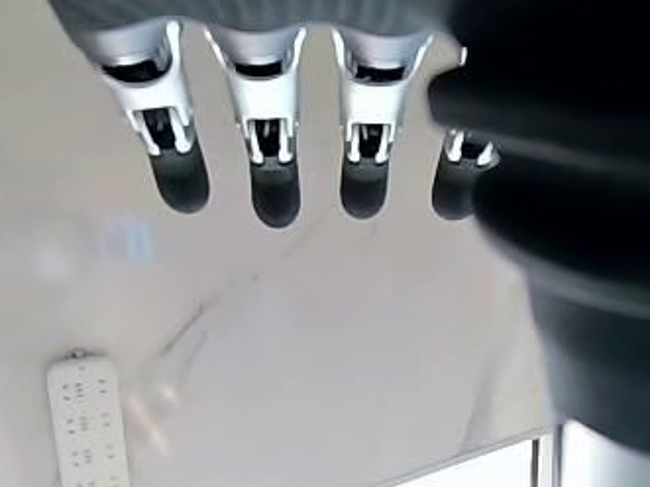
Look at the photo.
The range from the camera to the spot at pixel x=458, y=436 is 0.980 meters.
The estimated depth of the spot at pixel x=454, y=30 from the camera is 0.066 meters.
Relative to the camera, the spot at pixel x=454, y=432 sits at a depth of 0.975 meters.
Out of the spot at pixel x=36, y=55 and the spot at pixel x=383, y=268, closest to the camera is the spot at pixel x=36, y=55.
The spot at pixel x=389, y=22 lies at roughly 0.077 meters from the camera.
The scene depth at the spot at pixel x=503, y=442 is 1.032 meters.
As the crow flies, the spot at pixel x=454, y=432 to the spot at pixel x=383, y=268 is 0.323 meters.
